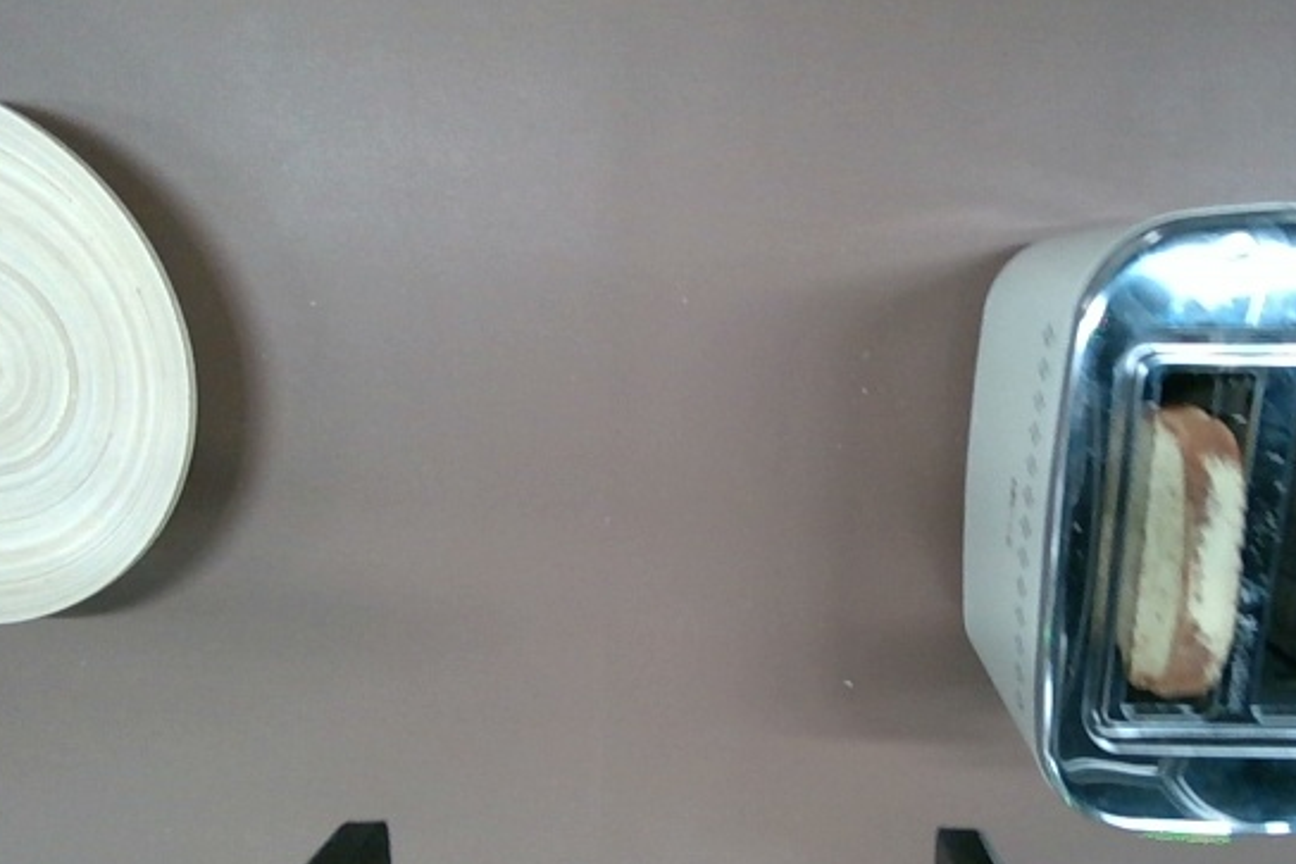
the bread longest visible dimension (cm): 11.5
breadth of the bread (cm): 4.2
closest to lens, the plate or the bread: bread
